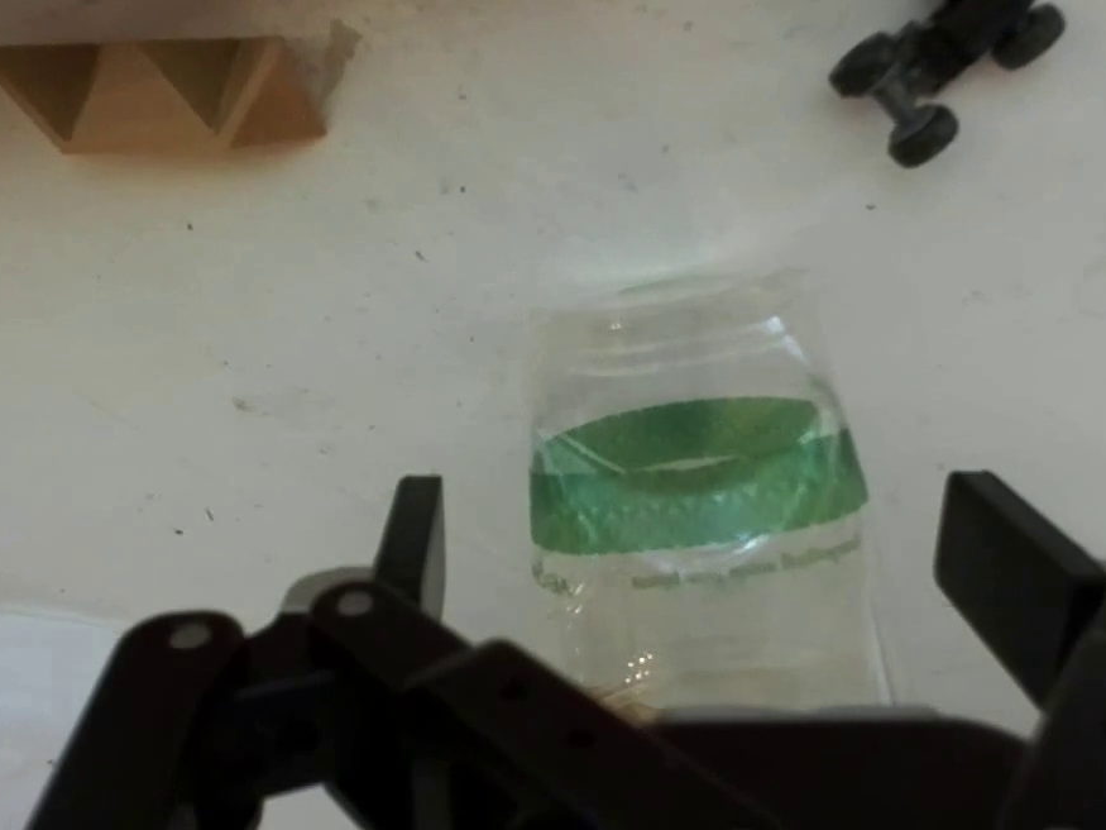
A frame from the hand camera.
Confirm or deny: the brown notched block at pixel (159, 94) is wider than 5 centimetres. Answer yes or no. No
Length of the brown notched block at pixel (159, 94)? 5.8 centimetres
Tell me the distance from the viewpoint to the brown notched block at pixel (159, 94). 18.4 centimetres
